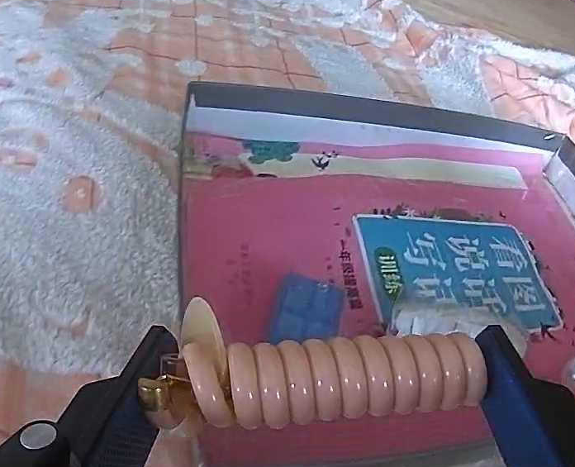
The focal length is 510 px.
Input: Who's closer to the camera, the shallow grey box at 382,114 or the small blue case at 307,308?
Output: I'd say the small blue case.
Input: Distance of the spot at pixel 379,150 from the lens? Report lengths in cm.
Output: 34.8 cm, roughly.
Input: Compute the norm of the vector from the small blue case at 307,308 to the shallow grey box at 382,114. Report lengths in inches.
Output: Close to 6.8 in.
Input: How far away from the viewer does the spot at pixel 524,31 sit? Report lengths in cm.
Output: The camera is 68.6 cm from the spot at pixel 524,31.
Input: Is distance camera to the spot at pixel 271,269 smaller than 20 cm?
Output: no
